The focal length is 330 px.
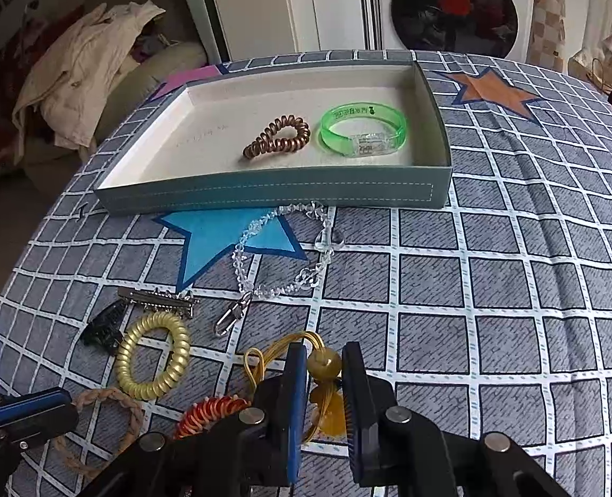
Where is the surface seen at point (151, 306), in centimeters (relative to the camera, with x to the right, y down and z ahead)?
(-10.1, 3.6, 19.4)

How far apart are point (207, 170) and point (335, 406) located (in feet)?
0.758

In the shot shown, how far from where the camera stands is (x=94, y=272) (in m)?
0.229

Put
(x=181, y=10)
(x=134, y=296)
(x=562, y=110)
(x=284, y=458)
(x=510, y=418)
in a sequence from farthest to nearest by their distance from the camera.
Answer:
(x=181, y=10), (x=562, y=110), (x=134, y=296), (x=510, y=418), (x=284, y=458)

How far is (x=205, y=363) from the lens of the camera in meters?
0.166

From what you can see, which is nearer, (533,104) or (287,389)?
(287,389)

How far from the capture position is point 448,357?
145 millimetres

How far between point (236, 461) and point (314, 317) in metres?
0.116

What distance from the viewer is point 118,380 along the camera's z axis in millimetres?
161

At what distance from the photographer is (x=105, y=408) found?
0.508 ft

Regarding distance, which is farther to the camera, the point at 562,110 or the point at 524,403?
the point at 562,110

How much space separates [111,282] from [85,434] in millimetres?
115

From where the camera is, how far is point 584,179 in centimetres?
20.9

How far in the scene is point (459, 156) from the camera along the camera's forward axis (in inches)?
9.57

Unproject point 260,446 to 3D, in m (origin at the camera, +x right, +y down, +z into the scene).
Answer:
(-0.012, 0.048, 0.068)

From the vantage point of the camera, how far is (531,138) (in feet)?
0.823

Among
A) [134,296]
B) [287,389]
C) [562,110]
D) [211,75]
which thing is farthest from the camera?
[211,75]

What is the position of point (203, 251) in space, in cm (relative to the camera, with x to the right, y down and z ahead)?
(-7.1, 0.1, 21.9)

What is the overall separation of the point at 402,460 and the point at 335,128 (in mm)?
268

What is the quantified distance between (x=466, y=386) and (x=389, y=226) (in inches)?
4.29

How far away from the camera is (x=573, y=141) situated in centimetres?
24.3

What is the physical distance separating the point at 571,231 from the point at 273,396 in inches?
8.89

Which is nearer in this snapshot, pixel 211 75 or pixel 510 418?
pixel 510 418
